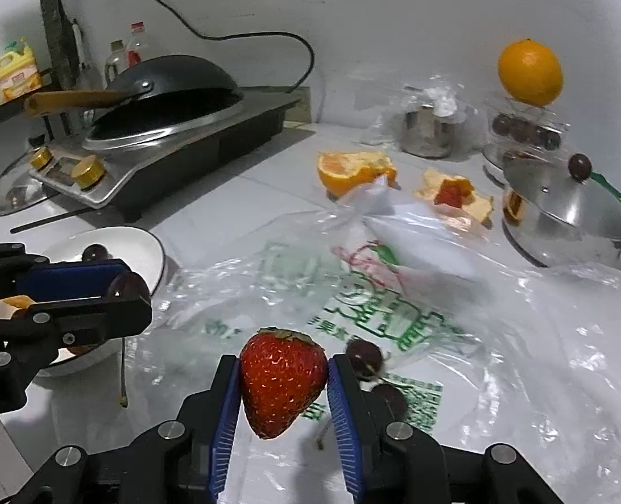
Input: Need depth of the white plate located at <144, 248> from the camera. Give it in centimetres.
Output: 30.7 cm
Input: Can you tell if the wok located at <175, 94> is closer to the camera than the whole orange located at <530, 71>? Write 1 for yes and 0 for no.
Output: 0
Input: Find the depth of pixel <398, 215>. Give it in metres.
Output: 0.215 m
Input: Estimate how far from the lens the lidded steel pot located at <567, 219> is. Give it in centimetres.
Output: 26.9 cm
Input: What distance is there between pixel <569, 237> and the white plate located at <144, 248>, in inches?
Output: 15.9 in
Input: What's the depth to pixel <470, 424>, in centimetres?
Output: 18.2 cm
